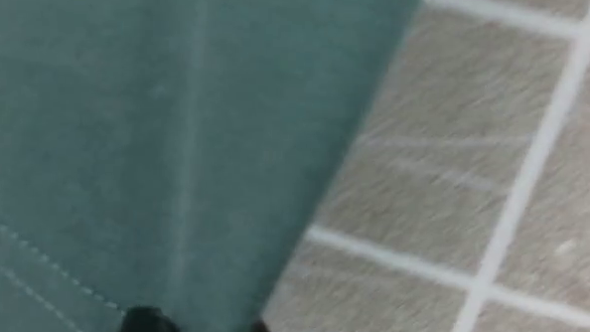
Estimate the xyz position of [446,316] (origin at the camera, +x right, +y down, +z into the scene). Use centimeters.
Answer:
(2.7, 2.8, 17.0)

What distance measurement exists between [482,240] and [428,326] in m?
0.020

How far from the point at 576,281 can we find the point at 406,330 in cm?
3.1

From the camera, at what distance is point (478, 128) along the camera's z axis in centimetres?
15.6

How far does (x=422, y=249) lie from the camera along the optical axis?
6.52 inches

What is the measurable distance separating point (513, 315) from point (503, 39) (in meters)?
0.051

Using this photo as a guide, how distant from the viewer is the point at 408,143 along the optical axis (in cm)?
15.8

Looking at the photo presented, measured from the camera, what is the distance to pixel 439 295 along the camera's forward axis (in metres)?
0.169

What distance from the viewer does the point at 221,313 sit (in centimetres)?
11.0

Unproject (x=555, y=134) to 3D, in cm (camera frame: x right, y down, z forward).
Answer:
(4.2, -0.5, 15.6)

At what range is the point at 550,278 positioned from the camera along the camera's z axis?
165 mm

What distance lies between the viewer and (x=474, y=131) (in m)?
0.157

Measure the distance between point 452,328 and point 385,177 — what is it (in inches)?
1.27

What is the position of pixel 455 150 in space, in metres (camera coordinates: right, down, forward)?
(0.027, -0.003, 0.158)

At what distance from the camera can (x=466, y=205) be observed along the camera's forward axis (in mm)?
162

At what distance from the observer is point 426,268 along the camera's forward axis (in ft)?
0.548
